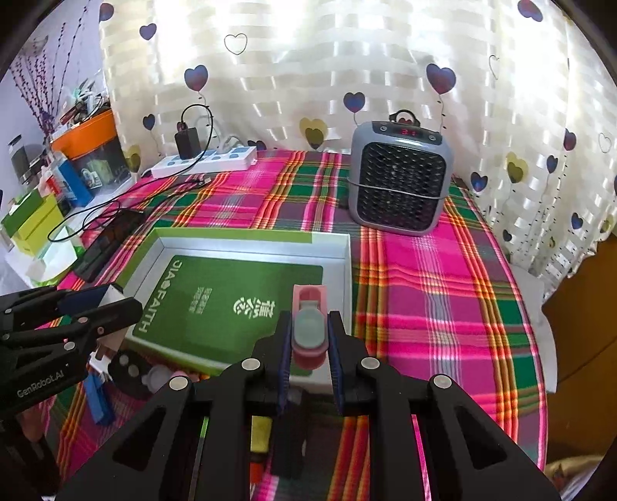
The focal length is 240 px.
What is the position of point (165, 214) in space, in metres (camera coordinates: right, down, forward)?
(-0.229, -0.072, 0.332)

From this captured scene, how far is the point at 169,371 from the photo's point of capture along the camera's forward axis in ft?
0.496

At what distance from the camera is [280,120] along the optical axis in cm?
44.4

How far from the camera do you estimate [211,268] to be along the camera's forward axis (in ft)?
0.817

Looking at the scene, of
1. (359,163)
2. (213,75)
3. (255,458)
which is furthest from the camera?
(213,75)

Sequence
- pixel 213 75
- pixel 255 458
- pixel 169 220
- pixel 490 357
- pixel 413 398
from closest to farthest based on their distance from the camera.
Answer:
pixel 413 398, pixel 255 458, pixel 490 357, pixel 169 220, pixel 213 75

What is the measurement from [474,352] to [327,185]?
1.038 ft

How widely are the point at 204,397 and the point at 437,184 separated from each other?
0.863ft

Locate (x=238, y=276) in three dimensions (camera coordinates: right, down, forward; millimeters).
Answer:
(-72, 18, 241)

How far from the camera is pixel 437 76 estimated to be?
30.3 centimetres

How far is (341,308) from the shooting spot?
0.210 m

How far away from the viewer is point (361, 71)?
334 mm

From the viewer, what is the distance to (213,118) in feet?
1.472

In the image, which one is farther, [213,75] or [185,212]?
[213,75]

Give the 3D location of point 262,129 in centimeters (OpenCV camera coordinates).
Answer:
(-9.9, -28.7, 46.5)

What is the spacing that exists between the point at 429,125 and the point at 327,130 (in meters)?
0.219

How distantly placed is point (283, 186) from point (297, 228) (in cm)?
11.5

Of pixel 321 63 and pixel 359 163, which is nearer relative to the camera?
pixel 359 163

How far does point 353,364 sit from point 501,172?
59.8cm

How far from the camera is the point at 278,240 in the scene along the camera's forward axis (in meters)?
0.246

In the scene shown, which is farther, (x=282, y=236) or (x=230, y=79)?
(x=230, y=79)

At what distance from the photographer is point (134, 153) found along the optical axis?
0.430 metres

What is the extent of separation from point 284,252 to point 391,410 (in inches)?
8.45
